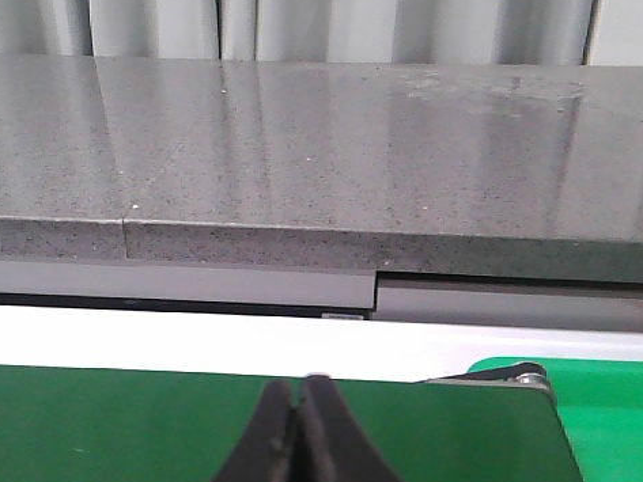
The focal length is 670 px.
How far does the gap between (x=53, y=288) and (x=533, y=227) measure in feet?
1.434

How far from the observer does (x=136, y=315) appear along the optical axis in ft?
2.019

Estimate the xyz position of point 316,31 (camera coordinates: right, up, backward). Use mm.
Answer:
(-10, 368, -1186)

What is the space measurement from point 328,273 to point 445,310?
112 mm

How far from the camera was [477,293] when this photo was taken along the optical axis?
23.78 inches

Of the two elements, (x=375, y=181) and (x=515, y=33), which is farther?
(x=515, y=33)

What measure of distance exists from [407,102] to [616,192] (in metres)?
0.352

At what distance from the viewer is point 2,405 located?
404 millimetres

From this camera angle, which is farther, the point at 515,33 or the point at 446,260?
the point at 515,33

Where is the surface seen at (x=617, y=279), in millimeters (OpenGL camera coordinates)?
(245, -32, -570)

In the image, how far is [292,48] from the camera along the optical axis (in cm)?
118.7

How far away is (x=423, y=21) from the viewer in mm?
1167

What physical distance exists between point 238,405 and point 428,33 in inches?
36.57

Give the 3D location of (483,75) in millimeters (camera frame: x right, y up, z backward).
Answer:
(251, 258, -1062)

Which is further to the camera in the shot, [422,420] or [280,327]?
[280,327]

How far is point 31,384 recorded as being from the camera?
0.421 m

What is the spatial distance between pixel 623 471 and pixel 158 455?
12.07 inches

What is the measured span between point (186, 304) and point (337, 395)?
54.3 cm

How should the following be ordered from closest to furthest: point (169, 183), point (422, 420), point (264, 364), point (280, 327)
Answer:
point (422, 420), point (264, 364), point (280, 327), point (169, 183)

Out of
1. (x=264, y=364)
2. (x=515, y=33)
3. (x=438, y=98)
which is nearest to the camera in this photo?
(x=264, y=364)

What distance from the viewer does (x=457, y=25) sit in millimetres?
1160

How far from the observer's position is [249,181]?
26.00 inches

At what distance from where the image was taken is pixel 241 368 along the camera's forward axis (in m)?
0.550
